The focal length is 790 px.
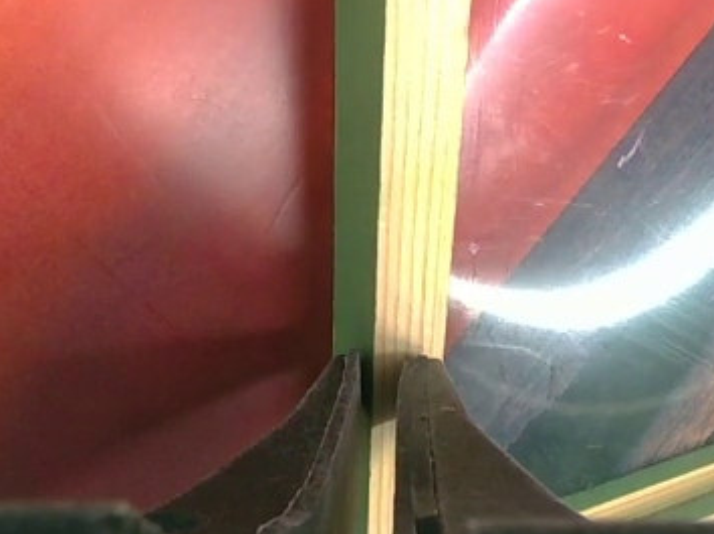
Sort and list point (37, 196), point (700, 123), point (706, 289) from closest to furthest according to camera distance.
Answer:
1. point (37, 196)
2. point (700, 123)
3. point (706, 289)

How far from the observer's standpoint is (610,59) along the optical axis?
0.540 feet

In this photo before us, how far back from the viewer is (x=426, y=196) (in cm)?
13.8

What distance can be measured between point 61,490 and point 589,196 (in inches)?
4.96

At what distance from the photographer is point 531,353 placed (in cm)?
19.0

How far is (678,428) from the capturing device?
0.230m

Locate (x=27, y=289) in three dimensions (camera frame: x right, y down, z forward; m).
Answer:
(-0.054, 0.004, 0.133)

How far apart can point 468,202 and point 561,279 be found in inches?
1.44

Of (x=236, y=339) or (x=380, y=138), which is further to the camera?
(x=236, y=339)

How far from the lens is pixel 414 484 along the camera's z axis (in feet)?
0.281

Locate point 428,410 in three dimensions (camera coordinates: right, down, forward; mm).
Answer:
(10, 20, 111)

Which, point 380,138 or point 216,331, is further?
point 216,331

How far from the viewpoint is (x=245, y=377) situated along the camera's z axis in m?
0.158

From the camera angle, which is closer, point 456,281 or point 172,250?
point 172,250

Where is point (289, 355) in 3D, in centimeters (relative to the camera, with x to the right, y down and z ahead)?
(-1.3, 1.8, 16.1)

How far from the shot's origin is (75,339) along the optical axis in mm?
140

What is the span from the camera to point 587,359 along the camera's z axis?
0.200 metres

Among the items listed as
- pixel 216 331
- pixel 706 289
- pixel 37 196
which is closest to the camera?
pixel 37 196

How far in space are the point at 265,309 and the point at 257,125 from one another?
3.6cm

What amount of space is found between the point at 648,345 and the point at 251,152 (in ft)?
0.414

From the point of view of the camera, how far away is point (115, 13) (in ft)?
0.401
